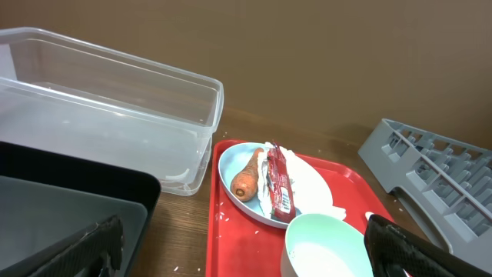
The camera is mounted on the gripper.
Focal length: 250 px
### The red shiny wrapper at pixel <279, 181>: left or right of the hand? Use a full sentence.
For alignment with the red shiny wrapper at pixel <279, 181>, the direction of travel is right.

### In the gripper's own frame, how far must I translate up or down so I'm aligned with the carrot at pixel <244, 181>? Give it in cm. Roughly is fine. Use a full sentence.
For the arm to point straight at the carrot at pixel <244, 181>, its up/down shift in the gripper's own frame is 12 centimetres down.

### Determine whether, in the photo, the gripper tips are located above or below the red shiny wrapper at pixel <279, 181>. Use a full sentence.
The gripper tips appear below the red shiny wrapper at pixel <279, 181> in the photo.

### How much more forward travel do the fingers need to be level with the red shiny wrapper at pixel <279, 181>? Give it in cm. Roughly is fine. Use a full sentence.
The approach depth from the fingertips to the red shiny wrapper at pixel <279, 181> is about 21 centimetres.

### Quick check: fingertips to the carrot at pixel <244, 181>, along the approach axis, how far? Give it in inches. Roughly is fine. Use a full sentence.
The along-axis distance from the fingertips to the carrot at pixel <244, 181> works out to 8 inches.

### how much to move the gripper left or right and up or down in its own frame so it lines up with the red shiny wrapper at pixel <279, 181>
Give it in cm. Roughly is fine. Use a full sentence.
To center the red shiny wrapper at pixel <279, 181> on the tool axis, the gripper moves 4 centimetres to the right and 13 centimetres down.

